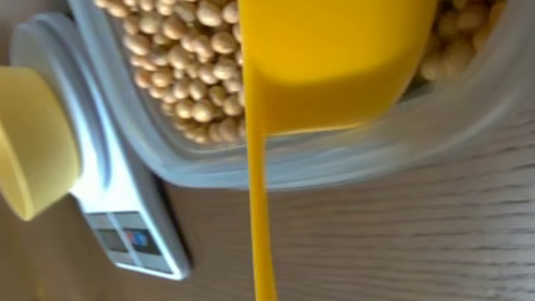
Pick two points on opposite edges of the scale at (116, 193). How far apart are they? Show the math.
Physical span ~ 21.1 cm
Edges: (26, 22), (161, 277)
Span in the image = sqrt((161 - 26)**2 + (277 - 22)**2) = 289 px
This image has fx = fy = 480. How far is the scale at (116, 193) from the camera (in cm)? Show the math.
Depth = focal length * physical span / span in the image = 480 * 21.1 / 289 = 35.0 cm
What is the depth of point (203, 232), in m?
0.331
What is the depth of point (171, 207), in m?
0.355
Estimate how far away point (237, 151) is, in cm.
13.9
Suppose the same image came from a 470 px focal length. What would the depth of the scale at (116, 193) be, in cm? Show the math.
Depth = focal length * physical span / span in the image = 470 * 21.1 / 289 = 34.3 cm
